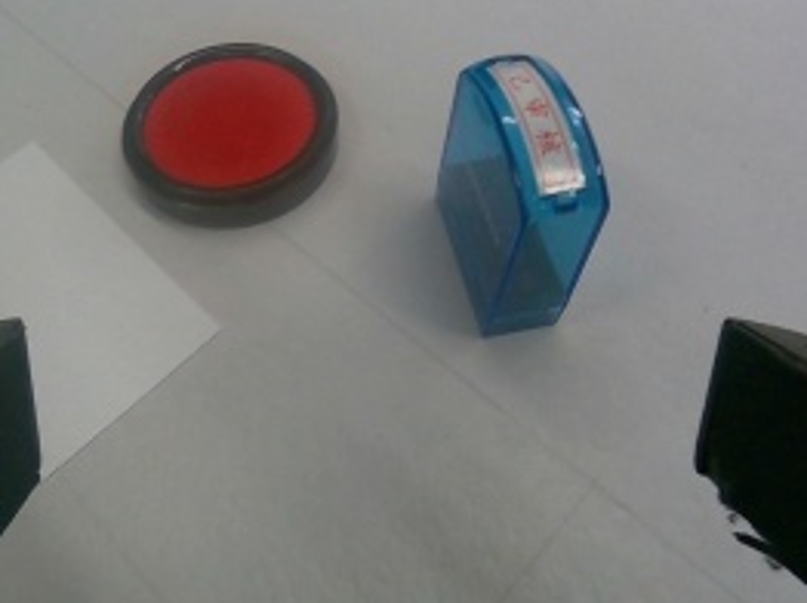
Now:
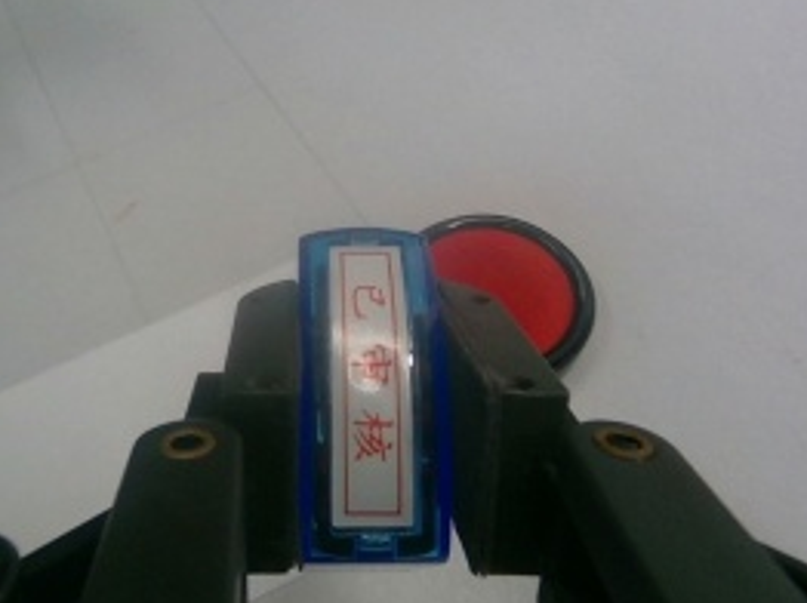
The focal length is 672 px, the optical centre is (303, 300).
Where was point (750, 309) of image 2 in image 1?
hidden
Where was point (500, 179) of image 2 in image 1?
[232, 19]
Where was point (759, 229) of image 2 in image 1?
[481, 10]
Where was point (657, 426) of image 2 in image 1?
[415, 204]
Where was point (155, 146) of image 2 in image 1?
out of view
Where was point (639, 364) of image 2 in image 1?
[390, 154]
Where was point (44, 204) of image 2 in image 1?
out of view
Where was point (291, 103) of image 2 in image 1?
out of view
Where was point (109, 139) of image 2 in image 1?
out of view
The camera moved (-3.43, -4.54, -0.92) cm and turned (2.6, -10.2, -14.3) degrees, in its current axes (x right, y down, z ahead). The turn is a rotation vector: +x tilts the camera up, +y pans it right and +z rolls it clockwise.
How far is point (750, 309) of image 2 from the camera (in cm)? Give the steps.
Match in image 1: hidden, so can't triangulate
Depth by eye ≈ 22.3 cm
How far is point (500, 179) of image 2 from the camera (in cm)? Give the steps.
Match in image 1: (232, 19)
Lens distortion: small
Without the rotation = (232, 19) rotated by (-2.6, 10.2, 14.3) degrees = (418, 58)
Parallax in y = 58 - 179 = -121 px
Pixels from centre = 58 - 300 = -242 px
Depth = (focal length * move down - pixels from centre * move ahead) / parallax = (672 * (-4.54) - (-242) * (-0.92)) / (-121) = (-3050.88 - 222.64) / (-121) = -3273.52 / (-121) = 27.1 cm
